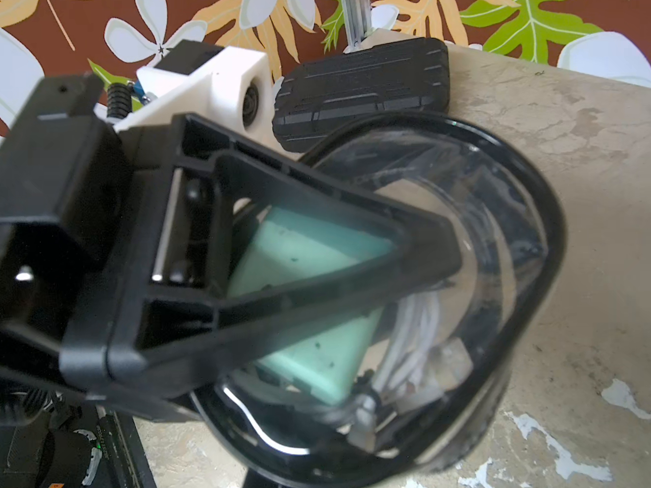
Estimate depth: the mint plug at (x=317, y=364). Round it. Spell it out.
Eight centimetres
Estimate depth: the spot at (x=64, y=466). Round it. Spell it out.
Thirty centimetres
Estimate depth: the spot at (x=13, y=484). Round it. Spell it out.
Twenty-five centimetres
